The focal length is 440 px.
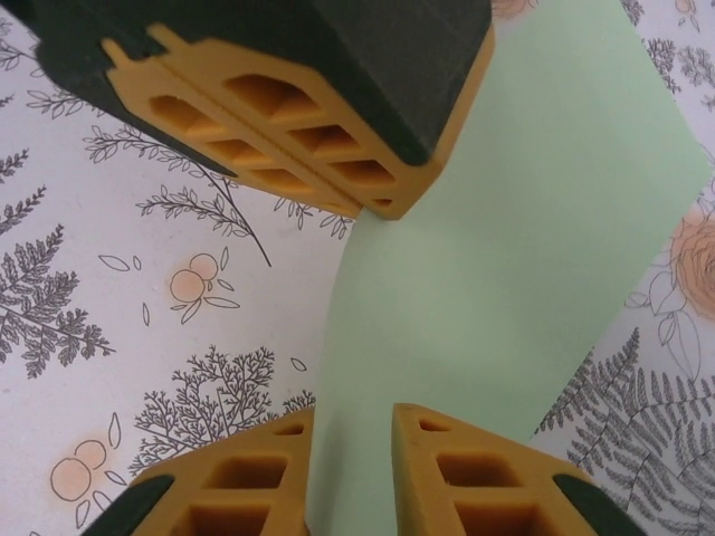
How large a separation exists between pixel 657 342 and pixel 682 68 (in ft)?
0.384

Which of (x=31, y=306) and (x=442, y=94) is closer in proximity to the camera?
(x=442, y=94)

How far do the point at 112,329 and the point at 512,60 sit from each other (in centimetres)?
16.6

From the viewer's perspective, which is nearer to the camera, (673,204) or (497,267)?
(497,267)

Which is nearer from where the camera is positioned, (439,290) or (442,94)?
(442,94)

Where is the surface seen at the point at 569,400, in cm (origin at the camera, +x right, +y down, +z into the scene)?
(7.2, 4.5, 14.9)

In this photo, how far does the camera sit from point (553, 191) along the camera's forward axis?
15.9 centimetres

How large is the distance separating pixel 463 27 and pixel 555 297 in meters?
0.112

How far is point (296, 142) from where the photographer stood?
6.7 cm

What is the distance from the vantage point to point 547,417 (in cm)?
14.6

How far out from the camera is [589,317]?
155 millimetres

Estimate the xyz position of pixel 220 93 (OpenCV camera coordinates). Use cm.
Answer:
(-1.8, -2.3, 5.7)

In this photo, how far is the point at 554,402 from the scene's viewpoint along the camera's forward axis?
0.485 ft

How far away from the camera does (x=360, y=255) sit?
140mm

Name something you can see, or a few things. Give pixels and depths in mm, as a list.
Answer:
- sheet [525,279]: 150 mm

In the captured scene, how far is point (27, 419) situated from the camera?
0.119 metres

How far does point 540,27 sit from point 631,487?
0.172 metres

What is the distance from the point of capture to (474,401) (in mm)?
140
